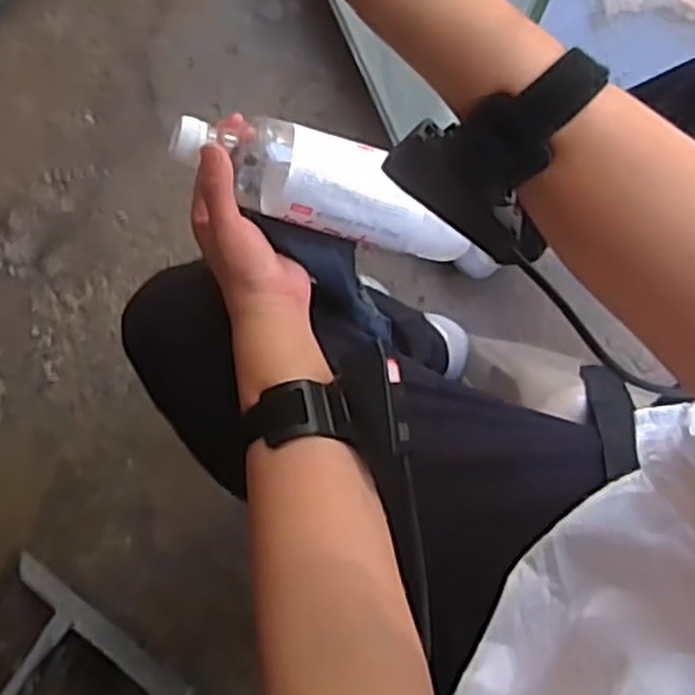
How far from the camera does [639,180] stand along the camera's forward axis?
0.977 ft

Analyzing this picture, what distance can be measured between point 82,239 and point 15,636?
518 mm

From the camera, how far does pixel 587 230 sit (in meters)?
0.312

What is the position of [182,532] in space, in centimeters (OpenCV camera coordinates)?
(-22.4, 23.3, 111.6)

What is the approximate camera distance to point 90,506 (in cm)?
112.1

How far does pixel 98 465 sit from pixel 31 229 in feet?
1.155

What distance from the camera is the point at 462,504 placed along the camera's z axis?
0.647 m

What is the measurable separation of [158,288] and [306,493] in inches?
8.83

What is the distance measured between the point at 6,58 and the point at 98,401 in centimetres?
54.1

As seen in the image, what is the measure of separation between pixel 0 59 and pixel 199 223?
82.3cm

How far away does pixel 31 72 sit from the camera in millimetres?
1118

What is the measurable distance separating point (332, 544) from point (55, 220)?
84.9cm

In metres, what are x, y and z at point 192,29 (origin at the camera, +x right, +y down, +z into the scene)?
(-0.239, -0.489, 1.120)

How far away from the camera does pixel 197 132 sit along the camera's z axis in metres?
0.487

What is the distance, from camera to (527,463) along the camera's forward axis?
24.77 inches

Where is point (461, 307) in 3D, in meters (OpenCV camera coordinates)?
(0.151, -0.063, 1.071)

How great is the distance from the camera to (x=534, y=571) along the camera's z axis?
494mm

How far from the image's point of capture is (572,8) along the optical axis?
1114 millimetres
